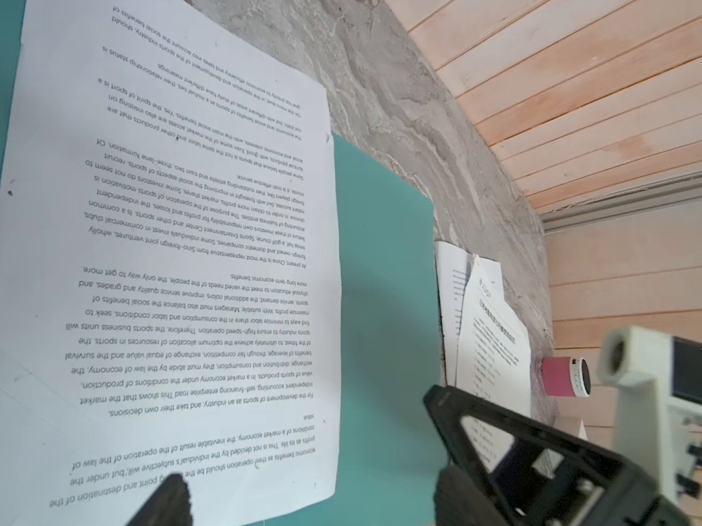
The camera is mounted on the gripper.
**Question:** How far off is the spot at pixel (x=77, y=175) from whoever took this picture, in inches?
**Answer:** 7.3 inches

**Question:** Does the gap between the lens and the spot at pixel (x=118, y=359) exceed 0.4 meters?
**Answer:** no

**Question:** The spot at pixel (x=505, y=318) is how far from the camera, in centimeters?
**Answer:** 61.5 centimeters

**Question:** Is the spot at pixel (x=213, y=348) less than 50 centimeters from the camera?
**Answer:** yes

